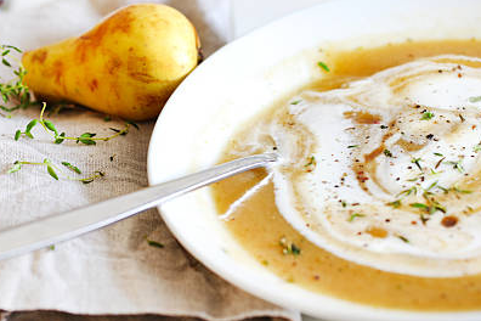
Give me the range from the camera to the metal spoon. 49.0 centimetres
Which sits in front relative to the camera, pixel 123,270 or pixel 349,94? pixel 123,270
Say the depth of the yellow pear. 59.6 centimetres
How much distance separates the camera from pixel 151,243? 51.9 centimetres
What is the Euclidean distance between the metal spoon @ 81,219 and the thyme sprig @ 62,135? 10.6 centimetres
